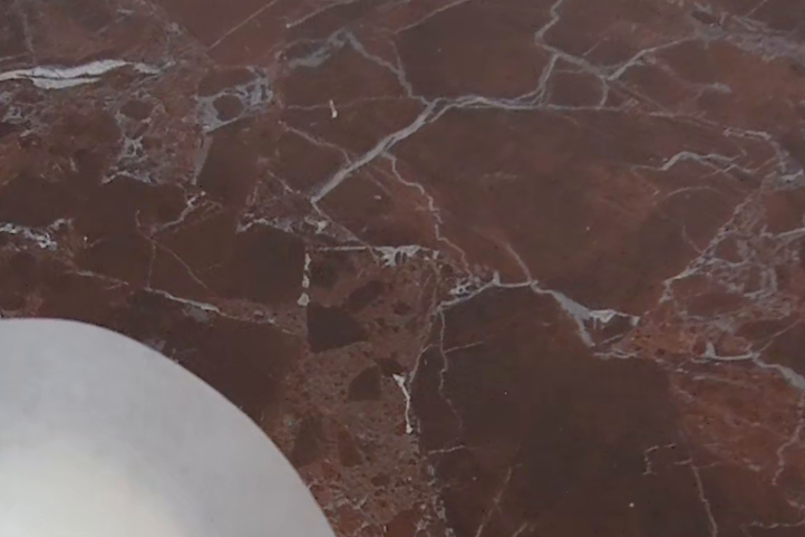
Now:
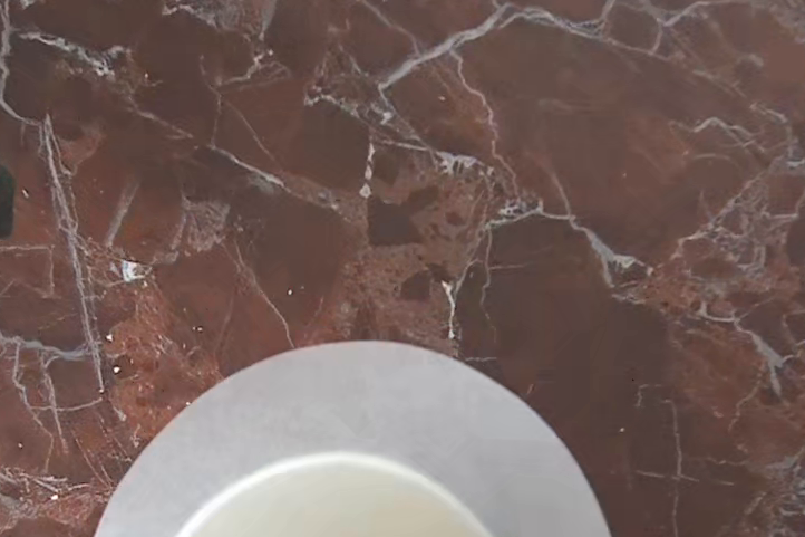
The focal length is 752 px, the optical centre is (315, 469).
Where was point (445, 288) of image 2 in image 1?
[397, 381]
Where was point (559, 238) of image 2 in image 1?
[521, 306]
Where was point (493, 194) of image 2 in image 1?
[441, 276]
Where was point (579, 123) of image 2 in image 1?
[528, 189]
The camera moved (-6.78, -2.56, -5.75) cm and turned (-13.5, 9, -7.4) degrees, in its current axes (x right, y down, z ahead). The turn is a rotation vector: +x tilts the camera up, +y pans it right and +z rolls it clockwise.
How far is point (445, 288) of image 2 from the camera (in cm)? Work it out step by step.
In image 1: (397, 381)
Lens distortion: small, but non-square pixels can throw off triangulation
Depth by eye ≈ 36.2 cm
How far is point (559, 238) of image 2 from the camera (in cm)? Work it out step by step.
In image 1: (521, 306)
Lens distortion: small, but non-square pixels can throw off triangulation
Depth by eye ≈ 36.7 cm
